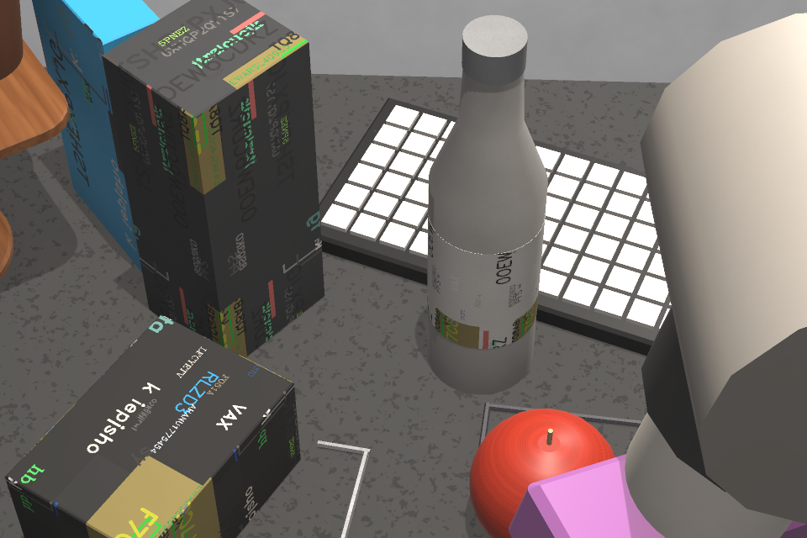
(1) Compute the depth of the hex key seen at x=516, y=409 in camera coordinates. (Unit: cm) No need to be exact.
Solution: 89 centimetres
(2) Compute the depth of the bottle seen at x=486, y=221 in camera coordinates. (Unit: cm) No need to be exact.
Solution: 80 centimetres
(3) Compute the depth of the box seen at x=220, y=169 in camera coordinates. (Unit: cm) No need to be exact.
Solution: 80 centimetres
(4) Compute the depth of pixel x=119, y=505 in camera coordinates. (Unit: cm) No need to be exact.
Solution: 77 centimetres
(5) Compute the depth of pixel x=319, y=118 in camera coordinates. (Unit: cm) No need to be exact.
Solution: 105 centimetres
